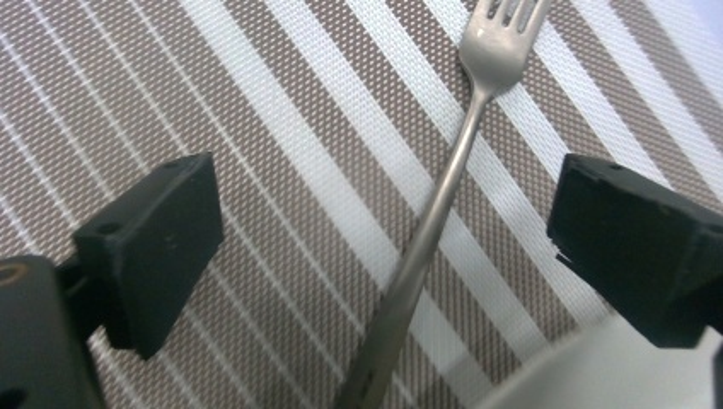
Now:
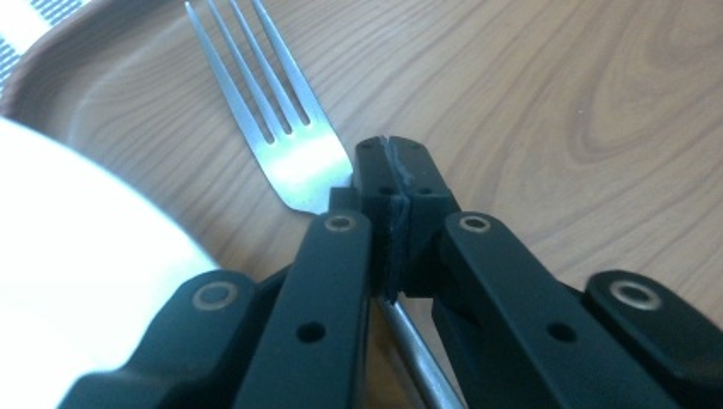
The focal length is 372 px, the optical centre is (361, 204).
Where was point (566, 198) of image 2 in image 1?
out of view
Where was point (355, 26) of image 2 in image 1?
out of view
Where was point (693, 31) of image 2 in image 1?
out of view
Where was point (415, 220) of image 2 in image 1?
moved
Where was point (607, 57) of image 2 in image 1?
out of view
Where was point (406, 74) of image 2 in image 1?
out of view
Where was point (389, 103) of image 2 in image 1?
out of view
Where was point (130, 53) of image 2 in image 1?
out of view
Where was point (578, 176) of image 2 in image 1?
out of view
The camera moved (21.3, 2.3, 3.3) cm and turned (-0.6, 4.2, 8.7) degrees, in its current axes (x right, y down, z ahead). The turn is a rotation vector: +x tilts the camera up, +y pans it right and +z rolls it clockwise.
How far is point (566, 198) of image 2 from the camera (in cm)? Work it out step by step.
In image 1: out of view, so can't triangulate
Depth by eye ≈ 12.0 cm
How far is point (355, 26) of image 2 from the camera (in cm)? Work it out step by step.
In image 1: out of view, so can't triangulate
Depth by eye ≈ 11.6 cm
